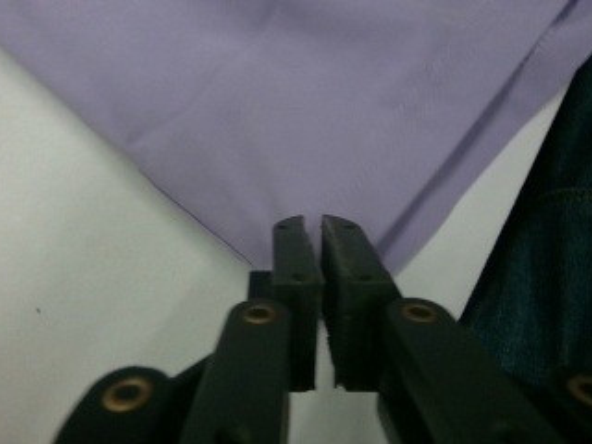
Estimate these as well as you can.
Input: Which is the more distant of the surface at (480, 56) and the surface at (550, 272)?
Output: surface at (550, 272)
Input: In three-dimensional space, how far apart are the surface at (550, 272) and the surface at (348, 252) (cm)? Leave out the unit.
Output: 17.6
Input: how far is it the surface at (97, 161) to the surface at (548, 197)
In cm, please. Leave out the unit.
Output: 23.5
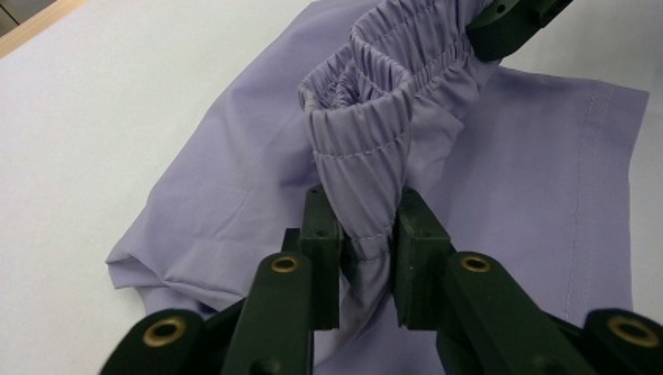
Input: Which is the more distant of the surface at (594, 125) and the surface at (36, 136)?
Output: surface at (36, 136)
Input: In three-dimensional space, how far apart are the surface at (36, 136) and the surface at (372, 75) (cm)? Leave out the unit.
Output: 26.0
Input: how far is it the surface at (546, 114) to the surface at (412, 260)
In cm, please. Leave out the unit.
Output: 15.4
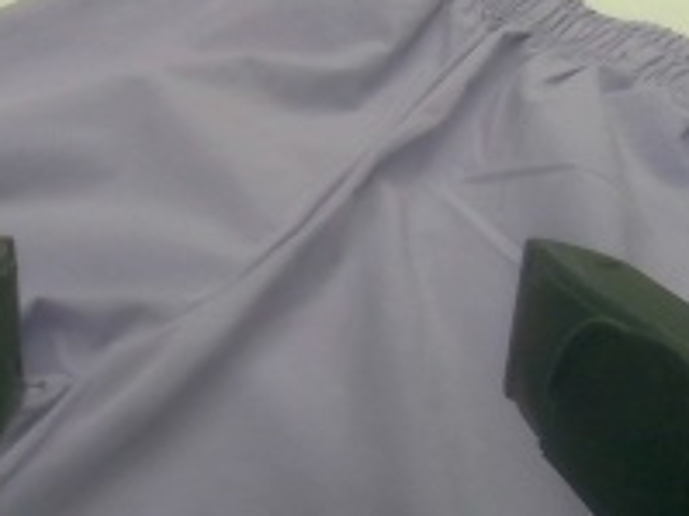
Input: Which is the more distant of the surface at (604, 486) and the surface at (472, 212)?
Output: surface at (472, 212)
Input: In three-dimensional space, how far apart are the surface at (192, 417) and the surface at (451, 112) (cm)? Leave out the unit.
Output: 15.1
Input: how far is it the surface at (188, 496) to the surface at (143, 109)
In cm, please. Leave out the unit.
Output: 13.5
